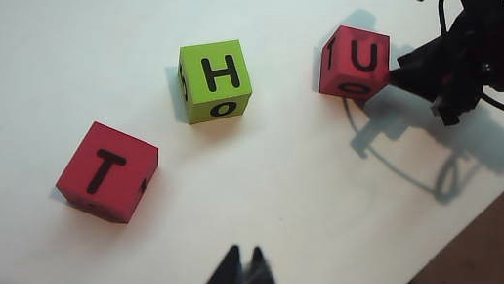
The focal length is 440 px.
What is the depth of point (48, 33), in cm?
39.2
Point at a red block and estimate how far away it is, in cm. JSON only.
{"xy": [354, 58], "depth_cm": 40.2}
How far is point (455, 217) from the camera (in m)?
0.42
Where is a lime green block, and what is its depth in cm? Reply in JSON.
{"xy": [215, 84], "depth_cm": 35.8}
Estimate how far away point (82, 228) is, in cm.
33.6
